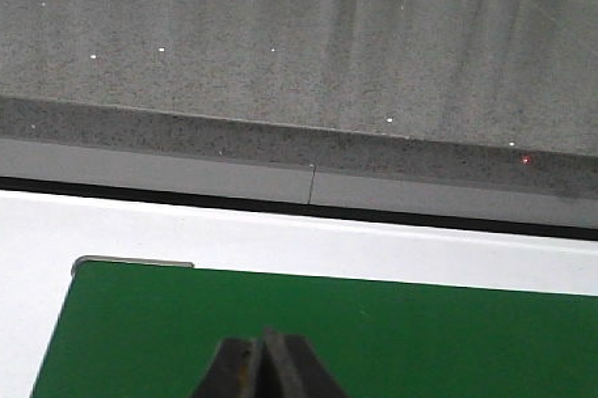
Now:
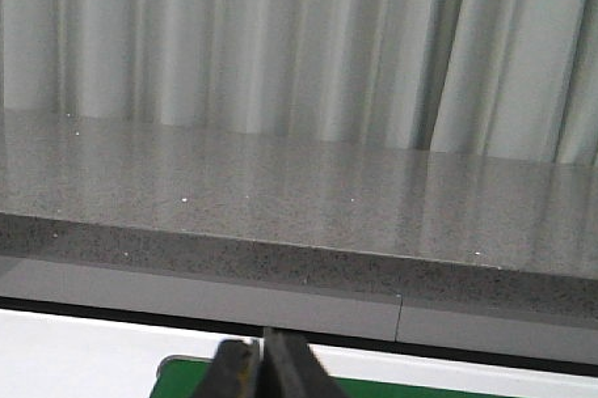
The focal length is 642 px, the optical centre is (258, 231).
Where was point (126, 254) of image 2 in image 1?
[33, 127]
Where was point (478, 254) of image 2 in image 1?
[389, 121]
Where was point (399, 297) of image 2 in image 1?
[312, 166]
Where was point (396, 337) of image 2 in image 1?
[309, 200]
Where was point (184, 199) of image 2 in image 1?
[93, 56]
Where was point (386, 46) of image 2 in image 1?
out of view
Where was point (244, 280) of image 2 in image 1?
[159, 152]
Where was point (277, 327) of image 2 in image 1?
[195, 193]
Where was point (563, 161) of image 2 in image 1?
out of view
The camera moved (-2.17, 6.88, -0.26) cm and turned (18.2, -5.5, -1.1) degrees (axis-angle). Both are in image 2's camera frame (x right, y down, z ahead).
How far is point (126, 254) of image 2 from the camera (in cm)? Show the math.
In image 1: (33, 127)
Lens distortion: small
Corrected for the turn = (33, 127) rotated by (-18.2, 5.5, 1.1) degrees = (101, 329)
Parallax in y = 329 - 254 = 75 px
Pixels from centre = 329 - 231 = 98 px
Depth = (focal length · move down - pixels from centre · move ahead) / parallax = (642 · 6.88 - 98 · (-0.26)) / 75 = (4416.96 - (-25.48)) / 75 = 4442.44 / 75 = 59.2 cm
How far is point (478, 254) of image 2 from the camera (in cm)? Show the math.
In image 1: (389, 121)
Lens distortion: small
Corrected for the turn = (389, 121) rotated by (-18.2, 5.5, 1.1) degrees = (455, 330)
Parallax in y = 330 - 254 = 76 px
Pixels from centre = 330 - 231 = 99 px
Depth = (focal length · move down - pixels from centre · move ahead) / parallax = (642 · 6.88 - 99 · (-0.26)) / 76 = (4416.96 - (-25.74)) / 76 = 4442.7 / 76 = 58.5 cm
